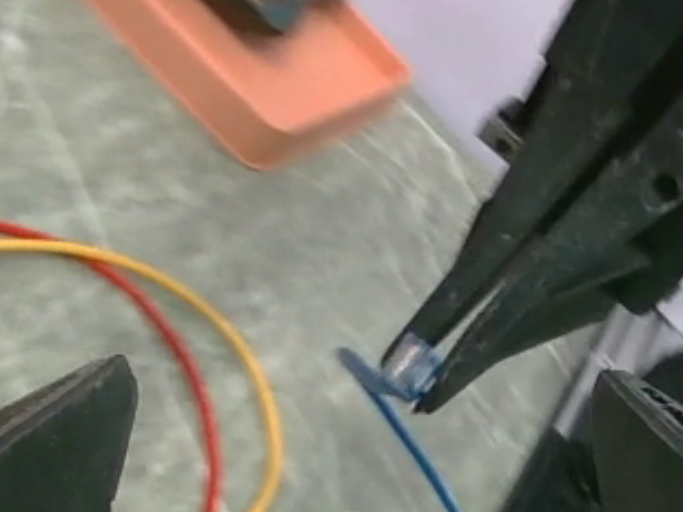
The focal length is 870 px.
Distance, the spot at <562, 464> to the spot at <606, 47>, in metres?
0.47

Which sits closer to the camera, the spot at <245, 3> or the spot at <537, 145>, in this frame?
spot at <537, 145>

What distance is the spot at <606, 47> from the camera at, in metres?
0.20

How far do you reckon the spot at <537, 145> is from the spot at <400, 453>, in metres?
0.36

